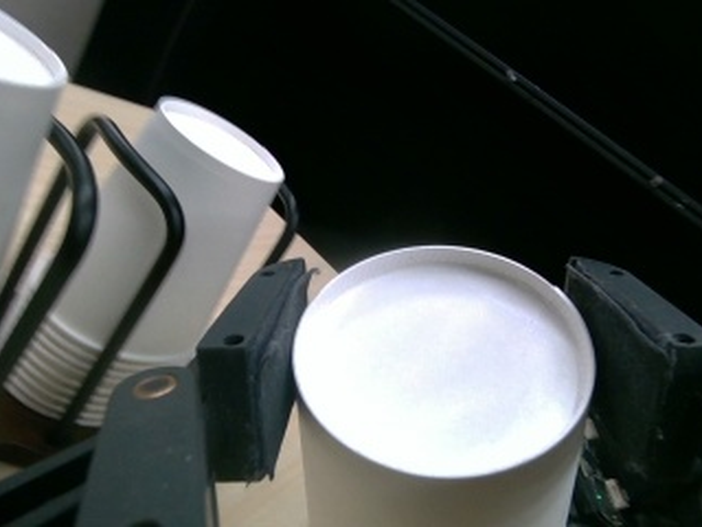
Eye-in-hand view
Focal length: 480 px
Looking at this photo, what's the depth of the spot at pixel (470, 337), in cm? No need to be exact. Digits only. 9
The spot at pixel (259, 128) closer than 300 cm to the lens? yes
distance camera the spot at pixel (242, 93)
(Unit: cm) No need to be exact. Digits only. 136
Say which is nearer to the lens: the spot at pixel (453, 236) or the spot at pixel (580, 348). spot at pixel (580, 348)
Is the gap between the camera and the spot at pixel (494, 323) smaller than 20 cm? yes
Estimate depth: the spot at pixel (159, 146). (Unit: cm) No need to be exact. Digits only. 18
